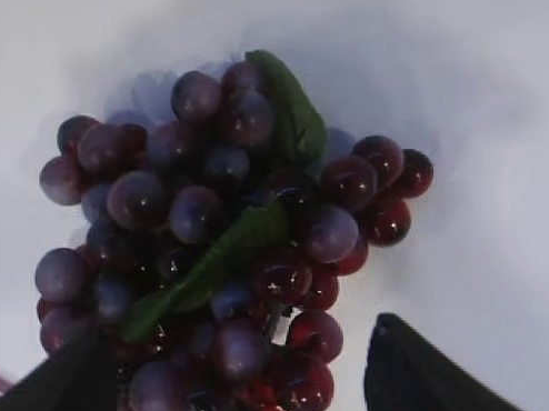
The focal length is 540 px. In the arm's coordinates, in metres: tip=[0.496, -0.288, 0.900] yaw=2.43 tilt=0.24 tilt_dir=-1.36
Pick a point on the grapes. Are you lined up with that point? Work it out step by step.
Grapes: pixel (220, 260)
Going straight down, the gripper lands at: (262, 266)
Gap right in the image ≈ -0.012 m
Gap up in the image ≈ 0.002 m
Image right, in the arm's axes = (cos(yaw), sin(yaw)) = (cos(2.43), sin(2.43)) = (-0.757, 0.653)
Image up, in the arm's axes = (-sin(yaw), cos(yaw)) = (-0.653, -0.757)
Move = gap right * image right + gap up * image up = -0.012 * (-0.757, 0.653) + 0.002 * (-0.653, -0.757) = (0.008, -0.009) m
New position = tip + move = (0.496, -0.288) + (0.008, -0.009) = (0.504, -0.297) m
Length of the move = sqrt(0.008^2 + (-0.009)^2) = 0.012 m
Lined up (within 0.02 m)? 0.012 < 0.02, so yes
